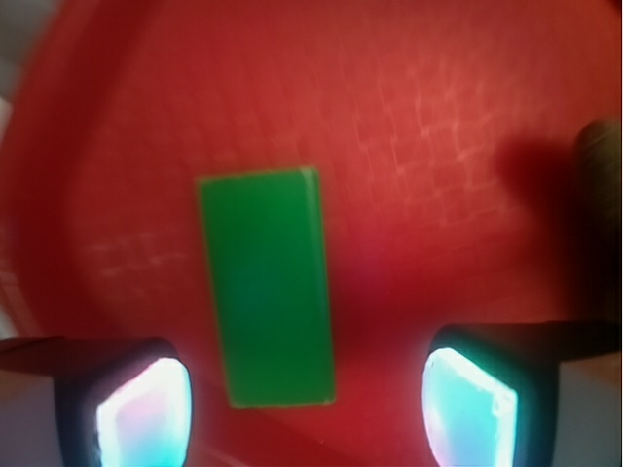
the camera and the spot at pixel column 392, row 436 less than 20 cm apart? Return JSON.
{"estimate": true}
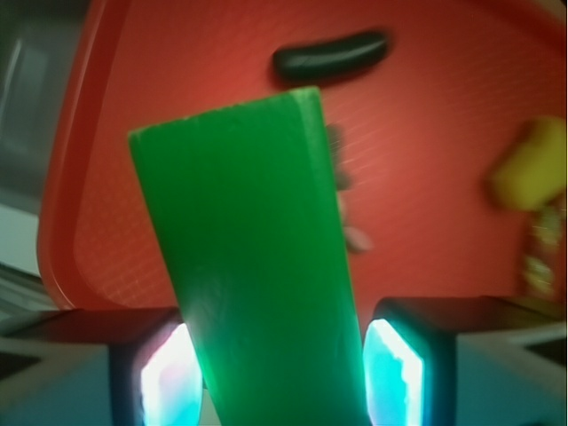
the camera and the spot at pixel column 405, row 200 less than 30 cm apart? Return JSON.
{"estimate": true}
